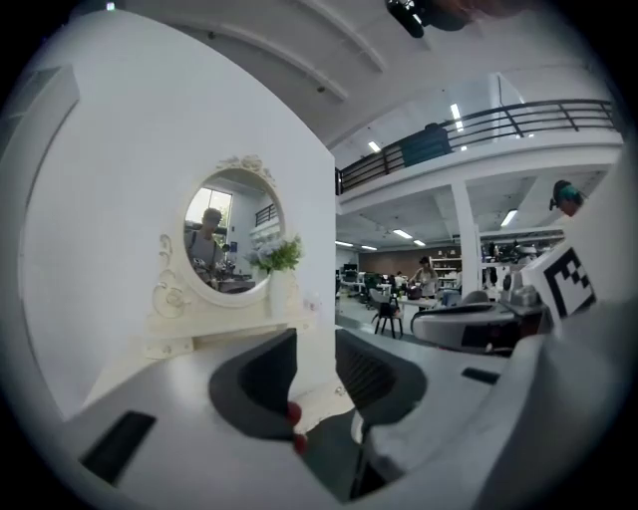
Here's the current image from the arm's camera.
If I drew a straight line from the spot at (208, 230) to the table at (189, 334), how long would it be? 0.407 m.
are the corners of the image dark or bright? dark
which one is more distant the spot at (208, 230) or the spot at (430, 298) The spot at (430, 298).
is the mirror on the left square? no, the mirror is oval.
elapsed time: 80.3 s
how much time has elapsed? 80.3 s have elapsed.
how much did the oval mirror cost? can't tell from the photo
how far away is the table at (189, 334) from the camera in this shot 0.366 m.
